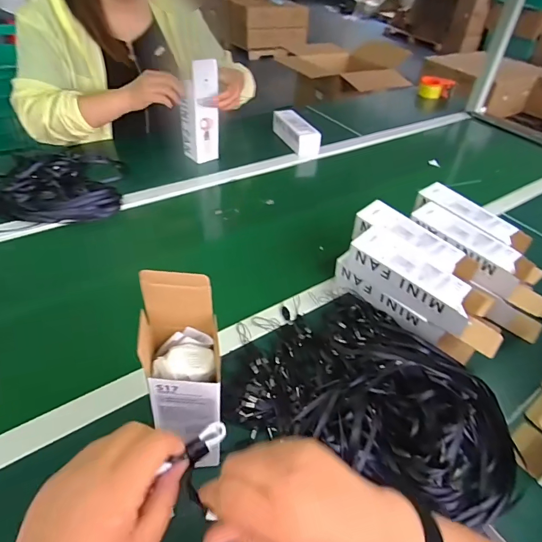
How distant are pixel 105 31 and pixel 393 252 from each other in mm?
908

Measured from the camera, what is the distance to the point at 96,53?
0.950 metres

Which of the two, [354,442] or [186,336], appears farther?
[354,442]

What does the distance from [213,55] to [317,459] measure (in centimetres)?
117.0

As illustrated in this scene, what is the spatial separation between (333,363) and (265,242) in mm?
712

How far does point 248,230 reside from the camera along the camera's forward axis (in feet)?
3.923

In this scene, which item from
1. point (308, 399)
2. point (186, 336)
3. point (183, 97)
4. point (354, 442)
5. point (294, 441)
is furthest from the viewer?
point (183, 97)

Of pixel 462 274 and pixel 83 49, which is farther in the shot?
pixel 83 49

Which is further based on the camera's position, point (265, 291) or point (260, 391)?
point (265, 291)

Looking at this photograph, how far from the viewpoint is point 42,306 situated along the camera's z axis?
0.647 m

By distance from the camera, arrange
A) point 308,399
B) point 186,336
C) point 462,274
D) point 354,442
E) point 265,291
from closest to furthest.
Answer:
point 186,336
point 354,442
point 308,399
point 462,274
point 265,291

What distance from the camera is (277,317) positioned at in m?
0.626

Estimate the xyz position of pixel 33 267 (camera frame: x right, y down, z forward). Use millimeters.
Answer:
(-383, -6, 650)

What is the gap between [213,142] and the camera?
1002 millimetres

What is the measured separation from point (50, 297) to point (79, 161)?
43.1cm

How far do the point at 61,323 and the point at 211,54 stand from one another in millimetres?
881

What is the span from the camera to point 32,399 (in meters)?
0.595

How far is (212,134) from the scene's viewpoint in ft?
3.221

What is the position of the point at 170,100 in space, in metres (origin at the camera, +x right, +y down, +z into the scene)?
(-0.236, -0.406, 0.916)

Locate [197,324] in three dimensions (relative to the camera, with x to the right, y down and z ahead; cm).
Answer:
(-6.8, 5.1, 37.2)

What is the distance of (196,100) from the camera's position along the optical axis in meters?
0.897

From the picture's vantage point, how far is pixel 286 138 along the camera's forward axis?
44.01 inches

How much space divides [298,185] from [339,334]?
2.208 feet
